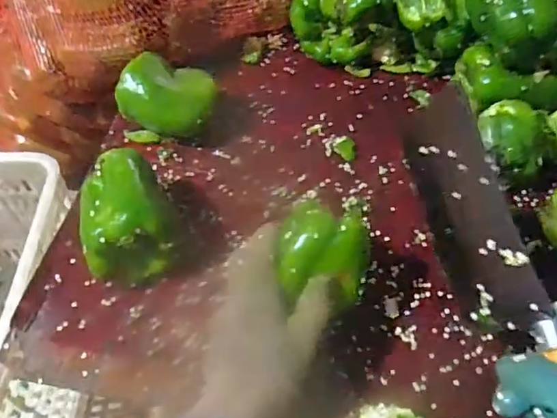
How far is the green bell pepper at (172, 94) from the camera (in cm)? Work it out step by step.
Edges: (118, 80), (211, 112)
Real span ≈ 10.9 cm
Span in the image = √((211 − 118)² + (112 − 80)²) = 98 px
Focal length ≈ 530 px
Distance = focal length × real span / span in the image = 530 × 10.9 / 98 = 58.9 cm
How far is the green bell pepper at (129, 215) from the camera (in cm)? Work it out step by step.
Edges: (130, 148), (130, 285)
Real span ≈ 12.6 cm
Span in the image = 285 − 148 = 137 px
Distance = focal length × real span / span in the image = 530 × 12.6 / 137 = 48.7 cm
